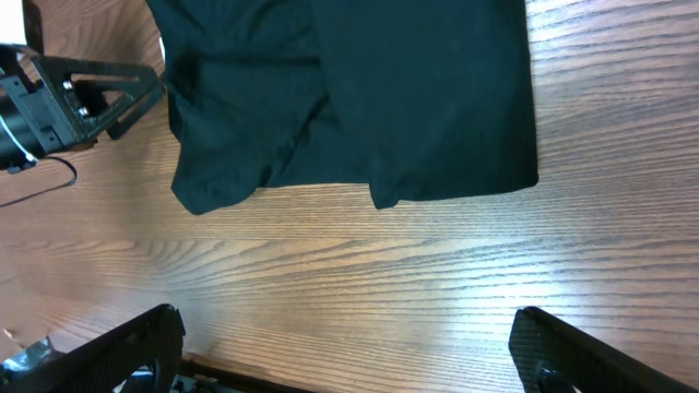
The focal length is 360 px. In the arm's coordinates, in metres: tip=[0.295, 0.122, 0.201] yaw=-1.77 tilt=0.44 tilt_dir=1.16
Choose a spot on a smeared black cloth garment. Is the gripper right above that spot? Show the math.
Smeared black cloth garment: pixel (331, 91)
Going straight down, the gripper lands at: (457, 164)
Offset right in the picture ≈ -0.096 m
Offset up in the picture ≈ 0.049 m
Picture right, in the arm's axes = (cos(yaw), sin(yaw)) = (cos(-1.77), sin(-1.77)) = (-0.198, -0.980)
Picture up, in the arm's axes = (-sin(yaw), cos(yaw)) = (0.980, -0.198)
Move = offset right · picture right + offset up · picture up = -0.096 · (-0.198, -0.980) + 0.049 · (0.980, -0.198) = (0.067, 0.084) m
Goal = tip + move = (0.295, 0.122) + (0.067, 0.084) = (0.362, 0.206) m
Length of the move = √(0.067² + 0.084²) = 0.107 m
Lined up (within 0.02 m)? 0.107 ≥ 0.02, so no
